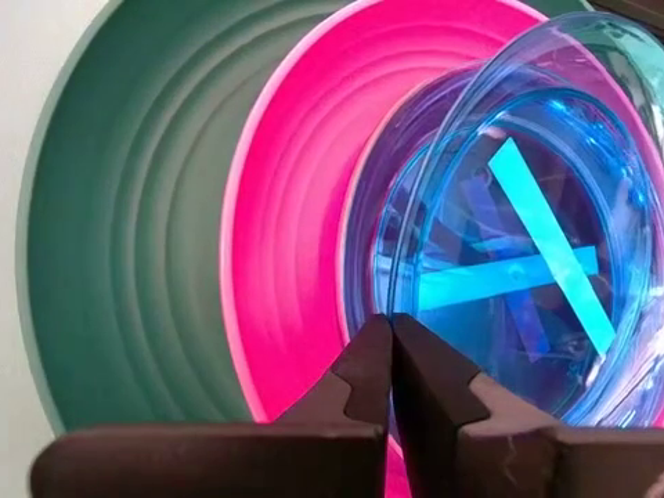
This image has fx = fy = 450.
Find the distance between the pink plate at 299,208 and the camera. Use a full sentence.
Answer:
The camera sees the pink plate at 299,208 at a depth of 14 cm.
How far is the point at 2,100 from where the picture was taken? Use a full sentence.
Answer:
The camera sees the point at 2,100 at a depth of 15 cm.
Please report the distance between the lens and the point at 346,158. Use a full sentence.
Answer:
As far as I can tell, the point at 346,158 is 14 cm from the camera.
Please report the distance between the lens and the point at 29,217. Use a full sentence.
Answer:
The estimated depth of the point at 29,217 from the camera is 14 cm.
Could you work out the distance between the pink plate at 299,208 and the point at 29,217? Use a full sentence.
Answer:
The point at 29,217 lies at a distance from the pink plate at 299,208 of about 8 cm.
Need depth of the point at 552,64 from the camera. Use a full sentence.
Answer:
In this image, the depth of the point at 552,64 is roughly 15 cm.
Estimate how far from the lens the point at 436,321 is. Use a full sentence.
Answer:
The camera sees the point at 436,321 at a depth of 14 cm.
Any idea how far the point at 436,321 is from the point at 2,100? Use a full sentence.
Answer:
Taking depth into account, the point at 436,321 and the point at 2,100 are 16 cm apart.
